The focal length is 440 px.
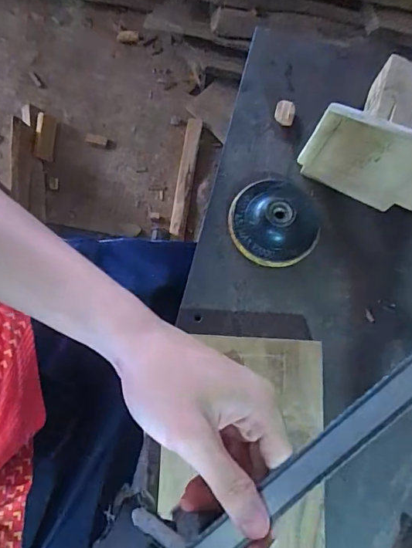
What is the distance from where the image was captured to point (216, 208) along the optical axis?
1.503 feet

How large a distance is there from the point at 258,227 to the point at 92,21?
45.88 inches

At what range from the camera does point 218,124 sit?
123.3cm

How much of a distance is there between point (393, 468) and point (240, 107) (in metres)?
0.401

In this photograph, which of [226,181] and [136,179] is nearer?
[226,181]

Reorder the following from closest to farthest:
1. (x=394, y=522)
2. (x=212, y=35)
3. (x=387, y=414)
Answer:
(x=387, y=414) < (x=394, y=522) < (x=212, y=35)

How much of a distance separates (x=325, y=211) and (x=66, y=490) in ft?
1.227

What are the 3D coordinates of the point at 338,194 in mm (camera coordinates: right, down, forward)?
(135, -80, 454)

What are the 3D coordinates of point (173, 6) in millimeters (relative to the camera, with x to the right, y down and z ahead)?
(-89, -726, 1204)

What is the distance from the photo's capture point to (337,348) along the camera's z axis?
1.416 ft

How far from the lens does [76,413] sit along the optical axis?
1.341ft

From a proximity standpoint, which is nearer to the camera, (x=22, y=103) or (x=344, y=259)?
(x=344, y=259)

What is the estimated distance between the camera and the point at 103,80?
1.288 metres

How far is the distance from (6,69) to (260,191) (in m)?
1.159

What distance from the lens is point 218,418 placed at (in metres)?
0.238

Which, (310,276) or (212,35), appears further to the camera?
(212,35)

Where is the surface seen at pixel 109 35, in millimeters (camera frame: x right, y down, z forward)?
(-287, -705, 1302)

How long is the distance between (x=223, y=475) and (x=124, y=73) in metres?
1.296

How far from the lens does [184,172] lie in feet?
3.849

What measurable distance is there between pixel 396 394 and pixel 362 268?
0.225 metres

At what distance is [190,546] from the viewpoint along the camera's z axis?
0.236 m

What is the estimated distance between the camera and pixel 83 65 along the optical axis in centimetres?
128.7

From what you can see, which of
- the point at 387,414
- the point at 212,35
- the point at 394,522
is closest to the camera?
the point at 387,414
